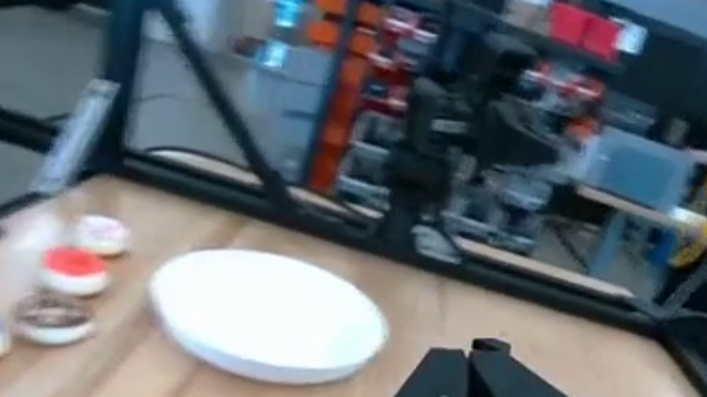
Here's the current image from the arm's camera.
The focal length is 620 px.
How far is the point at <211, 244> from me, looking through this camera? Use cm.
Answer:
64.5 cm
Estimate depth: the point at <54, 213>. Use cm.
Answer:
61.6 cm
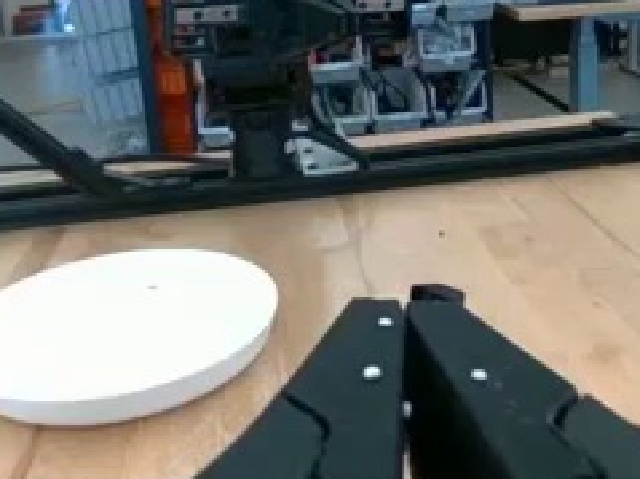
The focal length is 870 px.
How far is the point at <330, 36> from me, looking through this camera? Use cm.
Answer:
53.3 cm
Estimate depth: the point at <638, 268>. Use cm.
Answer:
56.6 cm
